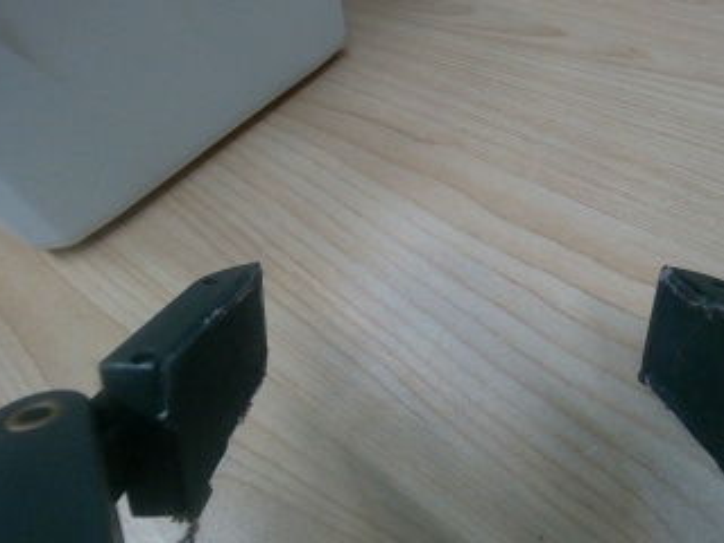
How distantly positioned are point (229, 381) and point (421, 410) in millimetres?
55

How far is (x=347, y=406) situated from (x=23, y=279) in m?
0.122

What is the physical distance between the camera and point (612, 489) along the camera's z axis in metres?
0.101

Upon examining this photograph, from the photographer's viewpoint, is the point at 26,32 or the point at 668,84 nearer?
the point at 26,32

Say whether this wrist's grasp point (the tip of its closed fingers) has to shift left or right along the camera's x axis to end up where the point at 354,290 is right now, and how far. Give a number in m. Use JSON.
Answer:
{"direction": "left", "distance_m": 0.021}

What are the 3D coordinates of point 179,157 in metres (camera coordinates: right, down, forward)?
(-0.065, -0.041, 0.184)

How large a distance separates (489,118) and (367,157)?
0.163 ft

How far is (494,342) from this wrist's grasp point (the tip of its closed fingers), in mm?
26

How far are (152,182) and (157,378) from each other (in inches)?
5.32

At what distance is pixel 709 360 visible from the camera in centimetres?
7.4

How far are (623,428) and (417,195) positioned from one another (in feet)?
0.309

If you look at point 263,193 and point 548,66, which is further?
point 548,66

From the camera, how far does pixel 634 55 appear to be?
0.197 metres

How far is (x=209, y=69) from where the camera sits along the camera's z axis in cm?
17.7

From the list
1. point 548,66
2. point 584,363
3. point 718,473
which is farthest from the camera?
point 548,66

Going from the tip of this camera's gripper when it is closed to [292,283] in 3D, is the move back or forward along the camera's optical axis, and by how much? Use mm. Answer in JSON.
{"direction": "forward", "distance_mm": 40}

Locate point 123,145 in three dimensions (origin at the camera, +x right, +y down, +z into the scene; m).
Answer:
(-0.077, -0.041, 0.166)

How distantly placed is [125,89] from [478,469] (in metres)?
0.149

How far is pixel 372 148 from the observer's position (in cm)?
18.5

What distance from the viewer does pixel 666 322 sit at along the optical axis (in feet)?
0.276

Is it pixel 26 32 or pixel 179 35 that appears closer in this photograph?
pixel 26 32

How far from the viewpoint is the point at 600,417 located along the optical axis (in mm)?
111

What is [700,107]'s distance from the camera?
0.560ft

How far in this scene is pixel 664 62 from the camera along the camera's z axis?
191 mm

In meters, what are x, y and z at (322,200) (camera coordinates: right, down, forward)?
(-0.013, -0.025, 0.172)

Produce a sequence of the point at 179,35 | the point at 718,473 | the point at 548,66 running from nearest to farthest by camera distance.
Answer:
the point at 718,473 < the point at 179,35 < the point at 548,66

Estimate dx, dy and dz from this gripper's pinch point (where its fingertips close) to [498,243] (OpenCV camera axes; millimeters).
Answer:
(23, -15, 37)
